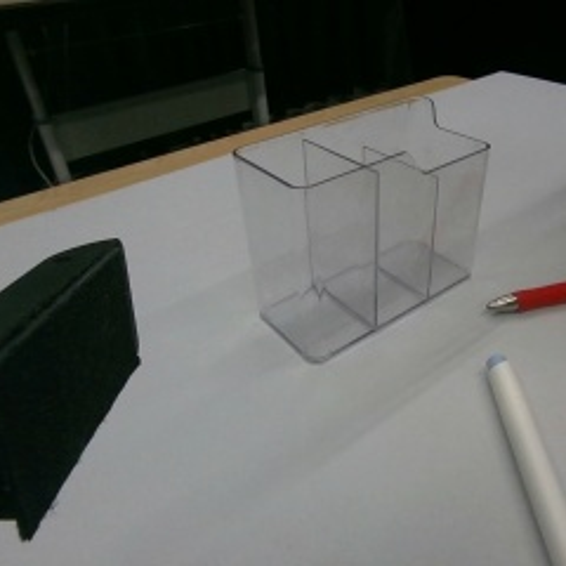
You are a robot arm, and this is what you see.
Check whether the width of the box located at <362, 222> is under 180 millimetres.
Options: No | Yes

Yes

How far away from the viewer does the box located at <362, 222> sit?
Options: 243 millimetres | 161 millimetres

243 millimetres

